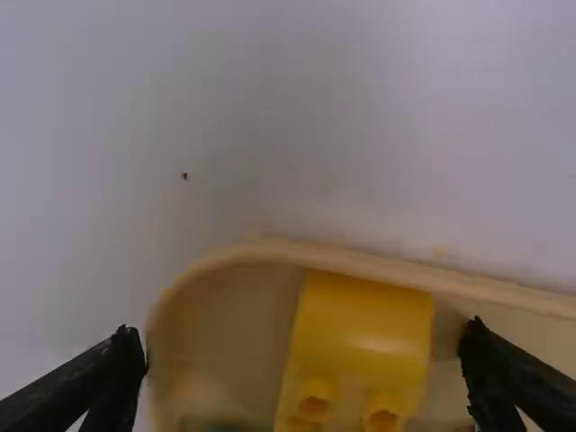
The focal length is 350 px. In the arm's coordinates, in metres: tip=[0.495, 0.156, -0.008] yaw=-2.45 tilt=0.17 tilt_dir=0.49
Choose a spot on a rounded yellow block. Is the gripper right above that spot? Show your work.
Rounded yellow block: pixel (360, 334)
Going straight down, the gripper lands at: (297, 346)
Gap right in the picture ≈ 0.015 m
Gap up in the picture ≈ 0.015 m
Picture right, in the arm's axes = (cos(yaw), sin(yaw)) = (cos(-2.45), sin(-2.45)) = (-0.770, -0.638)
Picture up, in the arm's axes = (-sin(yaw), cos(yaw)) = (0.638, -0.770)
Move = gap right * picture right + gap up * picture up = 0.015 * (-0.770, -0.638) + 0.015 * (0.638, -0.770) = (-0.002, -0.021) m
New position = tip + move = (0.495, 0.156) + (-0.002, -0.021) = (0.493, 0.135) m
Distance to move = sqrt((-0.002)^2 + (-0.021)^2) = 0.021 m
Lined up (within 0.02 m)? 0.021 >= 0.02, so no
